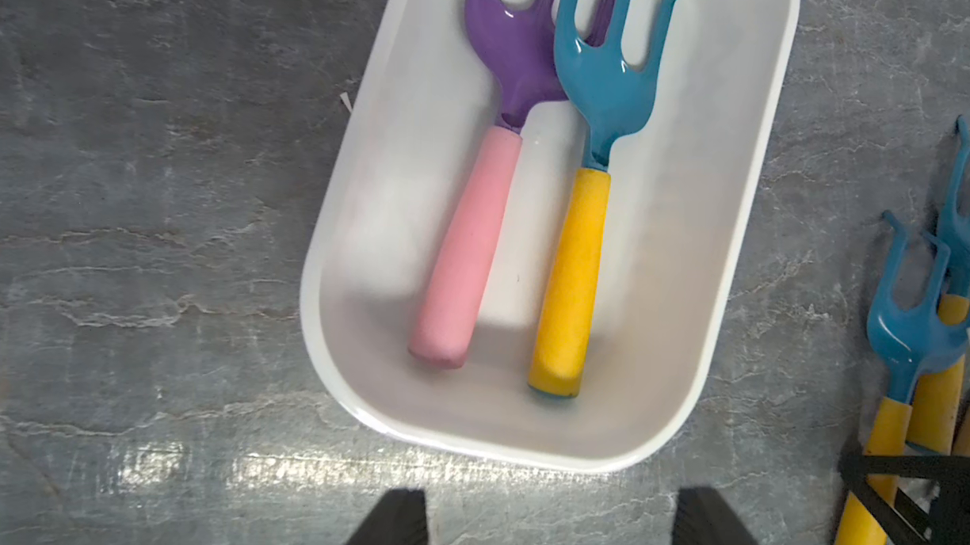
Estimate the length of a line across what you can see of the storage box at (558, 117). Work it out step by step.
Physical size ≈ 16.3 cm
Edges: (369, 58), (757, 180)
Size in pixels = √((757 − 369)² + (180 − 58)²) = 407 px
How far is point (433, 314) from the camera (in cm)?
22.9
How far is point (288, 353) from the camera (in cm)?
22.9
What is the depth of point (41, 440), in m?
0.200
